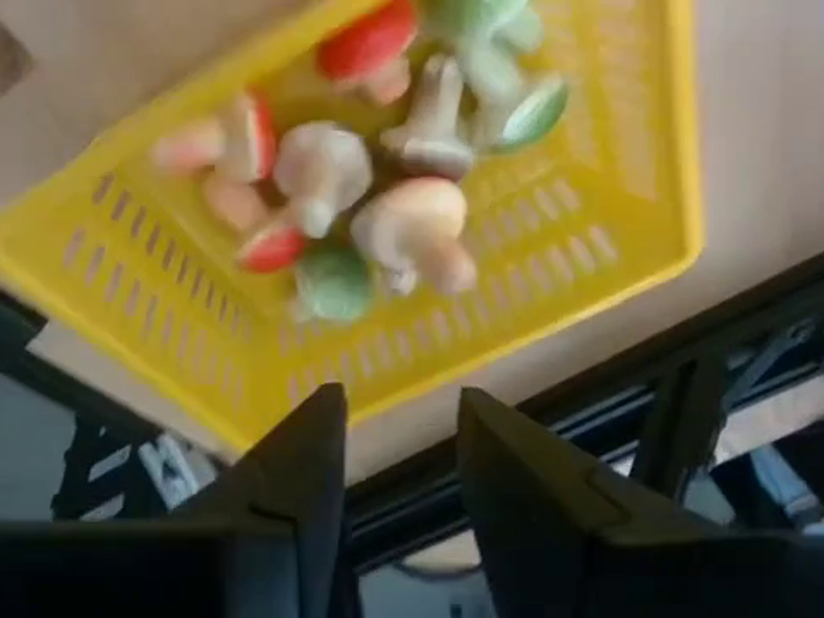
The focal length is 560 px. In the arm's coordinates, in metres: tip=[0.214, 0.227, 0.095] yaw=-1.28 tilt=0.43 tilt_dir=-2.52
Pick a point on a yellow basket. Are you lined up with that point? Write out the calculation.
Yellow basket: pixel (112, 258)
Where the gripper would land: (354, 197)
Error right in the picture: about -0.068 m
Error up in the picture: about -0.006 m
Picture right, in the arm's axes = (cos(yaw), sin(yaw)) = (cos(-1.28), sin(-1.28)) = (0.287, -0.958)
Picture up, in the arm's axes = (-sin(yaw), cos(yaw)) = (0.958, 0.287)
Move = error right * picture right + error up * picture up = -0.068 * (0.287, -0.958) + (-0.006) * (0.958, 0.287) = (-0.025, 0.063) m
Target = tip + move = (0.214, 0.227) + (-0.025, 0.063) = (0.189, 0.290) m
Length of the move = sqrt((-0.025)^2 + 0.063^2) = 0.068 m
Lined up (within 0.02 m)? 0.068 >= 0.02, so no
